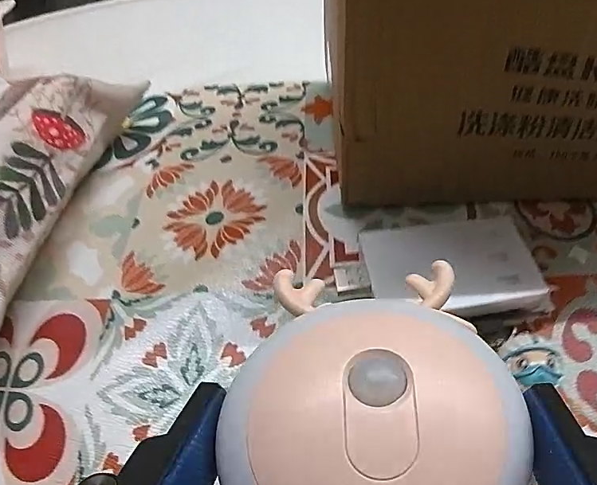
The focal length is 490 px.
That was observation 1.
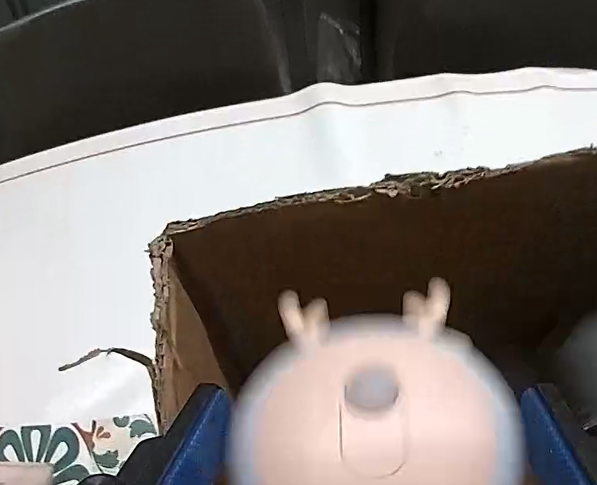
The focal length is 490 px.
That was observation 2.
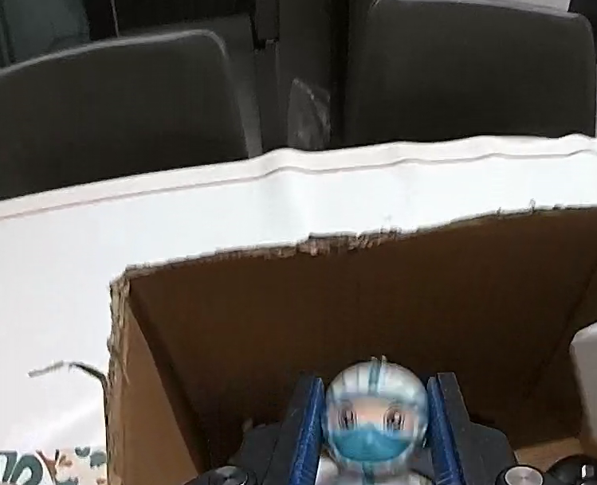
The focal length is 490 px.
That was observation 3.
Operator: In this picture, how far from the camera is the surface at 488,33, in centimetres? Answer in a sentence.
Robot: The distance between the lens and the surface at 488,33 is 61.5 cm.
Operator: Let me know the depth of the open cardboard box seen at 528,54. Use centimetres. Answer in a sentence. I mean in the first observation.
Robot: Along the camera's viewing axis, the open cardboard box seen at 528,54 is 17.4 cm out.
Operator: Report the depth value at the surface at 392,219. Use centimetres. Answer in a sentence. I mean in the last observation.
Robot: As far as I can tell, the surface at 392,219 is 42.2 cm from the camera.
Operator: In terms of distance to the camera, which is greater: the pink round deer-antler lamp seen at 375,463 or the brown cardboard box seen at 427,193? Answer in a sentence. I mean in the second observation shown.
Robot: Depth comparison of the pink round deer-antler lamp seen at 375,463 and the brown cardboard box seen at 427,193: the farther is the brown cardboard box.
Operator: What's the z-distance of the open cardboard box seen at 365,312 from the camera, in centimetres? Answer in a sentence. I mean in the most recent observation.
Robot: The open cardboard box seen at 365,312 has a depth from the camera of 21.1 cm.
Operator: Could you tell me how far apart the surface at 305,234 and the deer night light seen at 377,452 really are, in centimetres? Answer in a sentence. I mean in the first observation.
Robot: The surface at 305,234 and the deer night light seen at 377,452 sit about 15.8 cm from each other.
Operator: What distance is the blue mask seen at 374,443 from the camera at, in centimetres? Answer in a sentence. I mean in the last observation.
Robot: From the lens, the blue mask seen at 374,443 is about 9.3 cm away.
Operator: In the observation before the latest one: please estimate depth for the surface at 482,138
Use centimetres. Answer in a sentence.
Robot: The distance from the camera to the surface at 482,138 is 39.3 cm.
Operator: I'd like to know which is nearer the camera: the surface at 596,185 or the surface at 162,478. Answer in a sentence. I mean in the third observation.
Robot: Between the surface at 596,185 and the surface at 162,478, the one more in the foreground is the surface at 162,478.
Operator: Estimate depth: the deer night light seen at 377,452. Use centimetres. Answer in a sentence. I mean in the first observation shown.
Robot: Measured from the camera, the deer night light seen at 377,452 is 8.5 cm away.
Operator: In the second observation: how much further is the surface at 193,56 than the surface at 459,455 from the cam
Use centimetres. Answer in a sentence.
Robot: The depth of the surface at 193,56 exceeds that of the surface at 459,455 by 39.2 cm.
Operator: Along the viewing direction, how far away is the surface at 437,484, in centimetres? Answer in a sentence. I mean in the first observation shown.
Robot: Along the camera's viewing axis, the surface at 437,484 is 8.2 cm out.
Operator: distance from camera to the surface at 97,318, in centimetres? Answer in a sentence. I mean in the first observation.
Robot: Looking through the camera, the surface at 97,318 is about 21.3 cm away.
